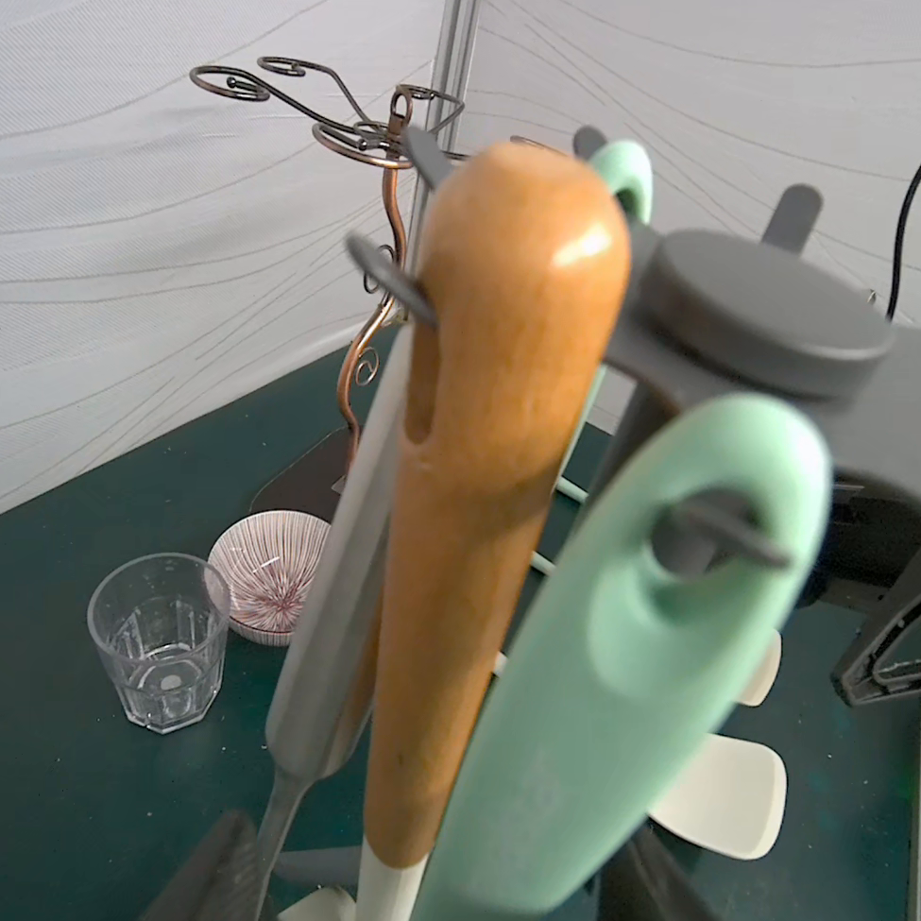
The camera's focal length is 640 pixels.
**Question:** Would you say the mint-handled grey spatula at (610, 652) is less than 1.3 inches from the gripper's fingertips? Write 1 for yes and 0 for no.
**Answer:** 0

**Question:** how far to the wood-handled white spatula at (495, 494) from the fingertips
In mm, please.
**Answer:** 59 millimeters

